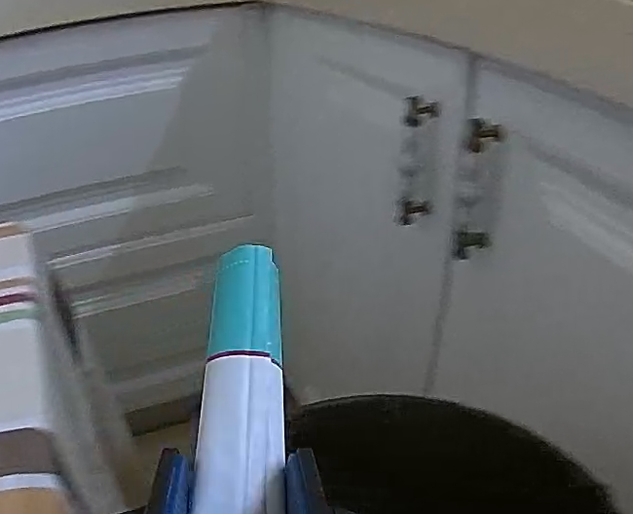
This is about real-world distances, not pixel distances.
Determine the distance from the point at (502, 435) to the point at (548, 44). My estimate is 0.241 m.
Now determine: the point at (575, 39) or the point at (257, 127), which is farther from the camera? It's the point at (257, 127).
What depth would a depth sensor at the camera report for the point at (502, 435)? Maybe 0.343 m.
